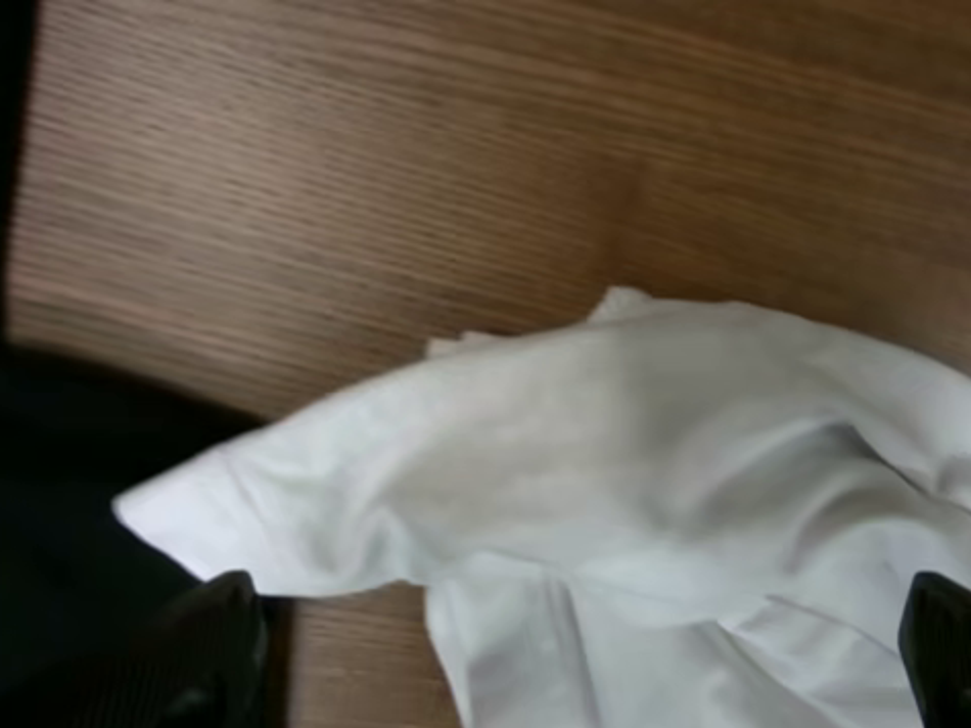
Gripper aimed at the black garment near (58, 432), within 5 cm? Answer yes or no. no
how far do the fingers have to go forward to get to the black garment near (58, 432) 48 mm along the approach axis.
